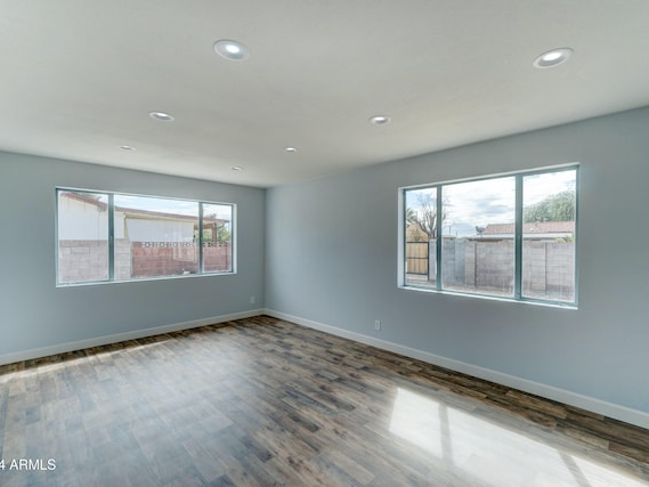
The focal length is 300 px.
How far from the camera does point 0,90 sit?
2287mm

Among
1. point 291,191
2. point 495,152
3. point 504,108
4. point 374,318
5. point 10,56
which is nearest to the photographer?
point 10,56

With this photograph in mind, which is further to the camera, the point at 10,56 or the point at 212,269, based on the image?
the point at 212,269

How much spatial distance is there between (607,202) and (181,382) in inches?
173

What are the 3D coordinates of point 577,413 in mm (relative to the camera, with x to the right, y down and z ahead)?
(2199, 1473, 2533)

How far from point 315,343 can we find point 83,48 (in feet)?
12.7

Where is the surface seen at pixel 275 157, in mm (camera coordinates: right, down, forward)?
(-619, -1100, 3949)

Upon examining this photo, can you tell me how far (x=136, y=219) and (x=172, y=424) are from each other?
3.43 meters

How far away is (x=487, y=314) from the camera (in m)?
3.20

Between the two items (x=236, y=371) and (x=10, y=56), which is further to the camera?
(x=236, y=371)

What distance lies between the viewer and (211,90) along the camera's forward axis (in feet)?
7.30

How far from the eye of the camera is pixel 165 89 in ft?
7.32

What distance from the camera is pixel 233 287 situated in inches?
230

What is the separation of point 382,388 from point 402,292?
1303 millimetres

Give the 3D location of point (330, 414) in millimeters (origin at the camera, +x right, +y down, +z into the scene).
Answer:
(56, 1467, 2612)

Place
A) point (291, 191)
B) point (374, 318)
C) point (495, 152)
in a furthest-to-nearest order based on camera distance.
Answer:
point (291, 191) → point (374, 318) → point (495, 152)

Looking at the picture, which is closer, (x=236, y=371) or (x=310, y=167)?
(x=236, y=371)

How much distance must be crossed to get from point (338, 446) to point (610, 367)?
93.9 inches

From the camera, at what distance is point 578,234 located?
2.64 metres

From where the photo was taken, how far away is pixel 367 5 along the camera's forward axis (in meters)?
1.39

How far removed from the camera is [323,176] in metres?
5.02

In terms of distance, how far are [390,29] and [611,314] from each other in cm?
286

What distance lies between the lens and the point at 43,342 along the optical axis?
4079 mm
